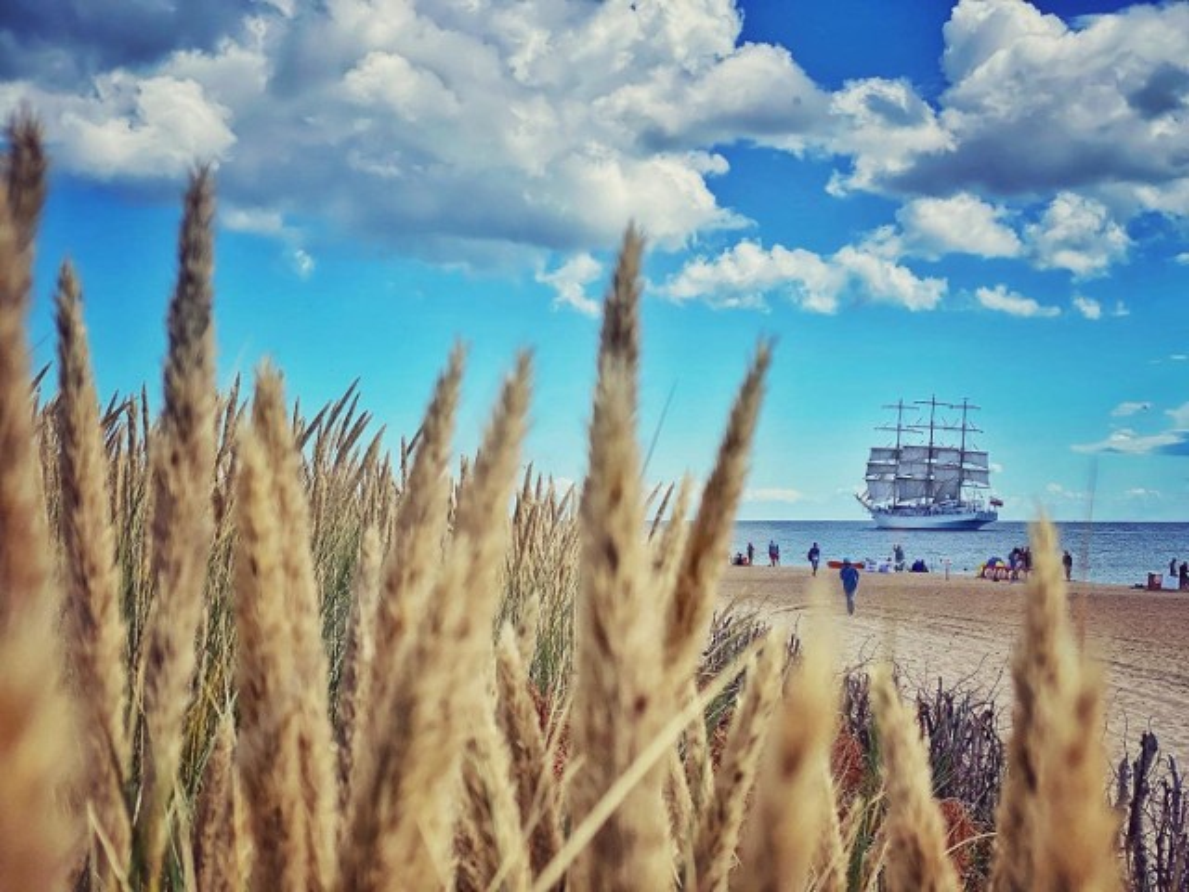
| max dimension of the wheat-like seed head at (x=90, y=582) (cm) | 21 |
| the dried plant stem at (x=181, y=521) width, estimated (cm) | 2 |
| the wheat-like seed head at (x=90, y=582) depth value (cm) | 55 |
